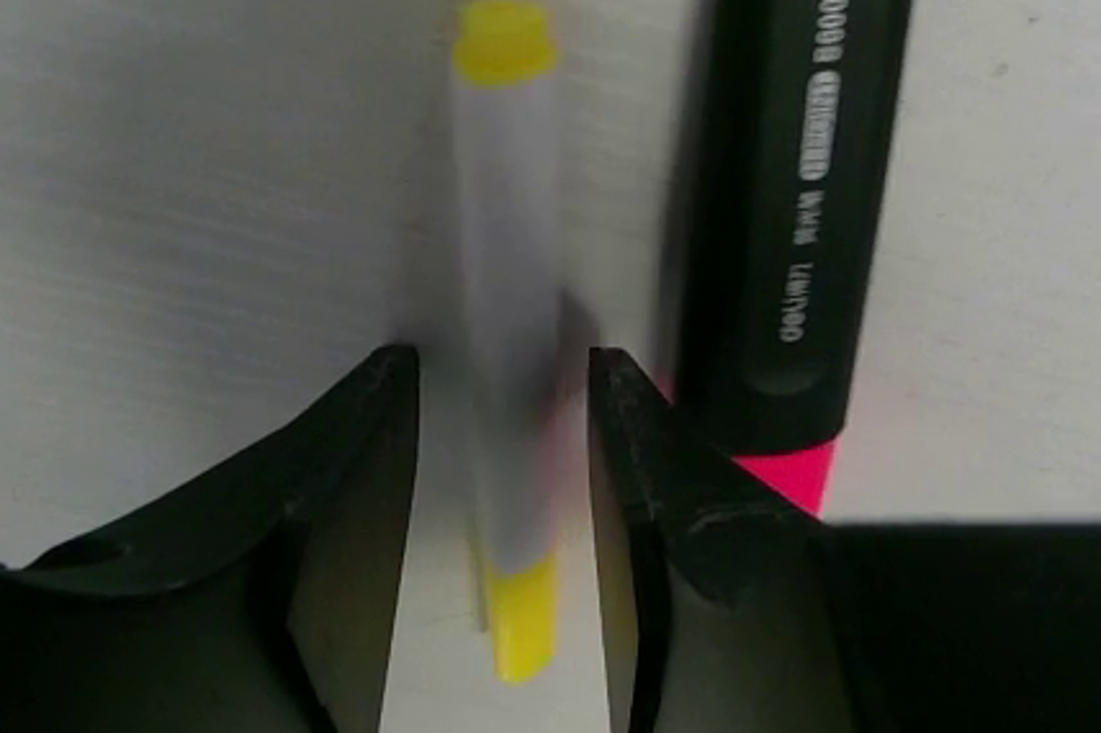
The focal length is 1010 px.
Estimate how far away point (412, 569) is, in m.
0.175
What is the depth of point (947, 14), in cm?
13.2
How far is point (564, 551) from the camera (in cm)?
17.8
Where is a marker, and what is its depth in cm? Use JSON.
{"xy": [809, 6], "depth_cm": 11.5}
